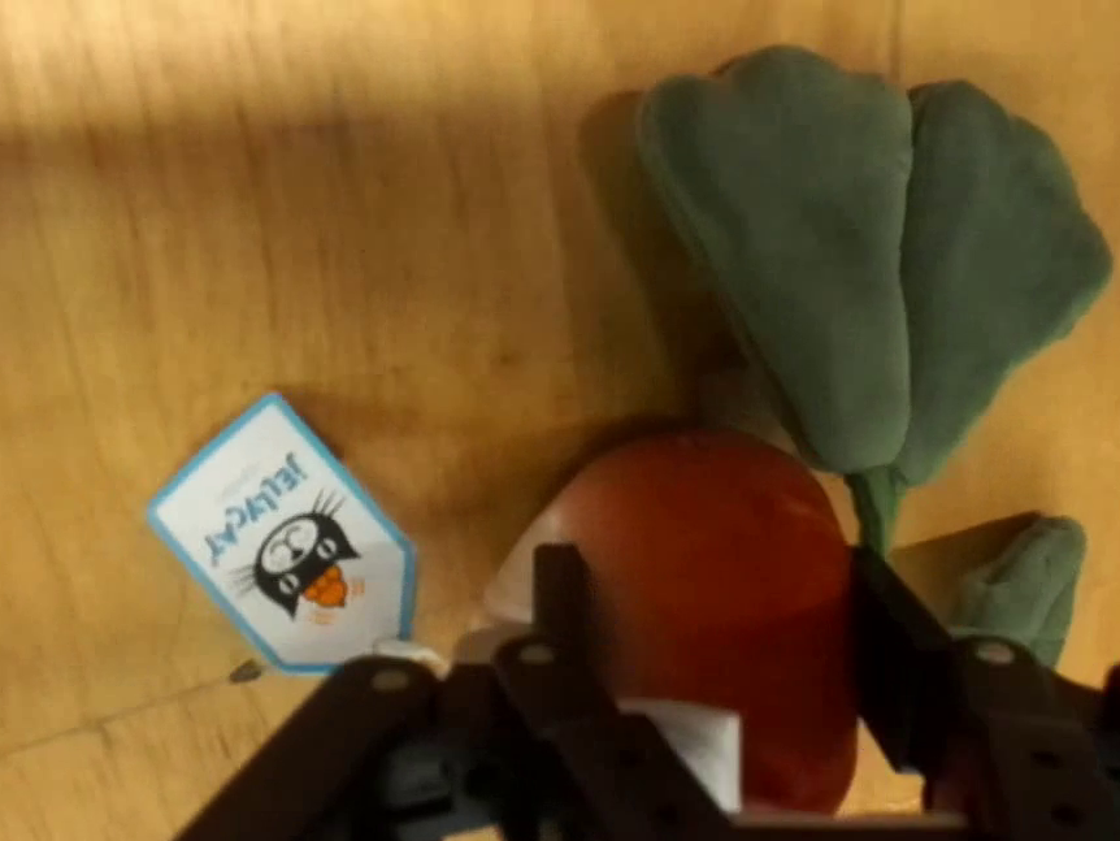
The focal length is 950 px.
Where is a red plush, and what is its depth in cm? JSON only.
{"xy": [739, 559], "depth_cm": 14.8}
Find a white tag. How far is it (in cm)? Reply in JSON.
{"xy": [290, 538], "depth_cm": 18.1}
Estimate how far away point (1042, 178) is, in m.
0.191
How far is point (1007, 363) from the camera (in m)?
0.196
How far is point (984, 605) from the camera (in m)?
0.236
